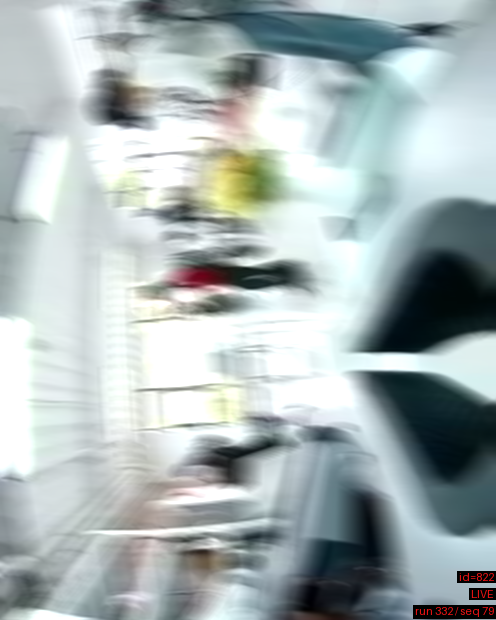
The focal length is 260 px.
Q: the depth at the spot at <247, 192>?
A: about 1.6 ft
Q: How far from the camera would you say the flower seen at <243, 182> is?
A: about 1.6 ft
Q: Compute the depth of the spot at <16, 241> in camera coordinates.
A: about 6.8 ft
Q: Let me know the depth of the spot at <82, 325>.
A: about 11.5 ft
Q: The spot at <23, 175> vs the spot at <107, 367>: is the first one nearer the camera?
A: yes
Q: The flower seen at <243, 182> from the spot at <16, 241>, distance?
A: about 9.1 ft
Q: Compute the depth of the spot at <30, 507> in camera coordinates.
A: about 5.0 ft
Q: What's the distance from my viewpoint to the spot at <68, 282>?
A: about 10.6 ft
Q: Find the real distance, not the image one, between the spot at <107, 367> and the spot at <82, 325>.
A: about 2.8 ft
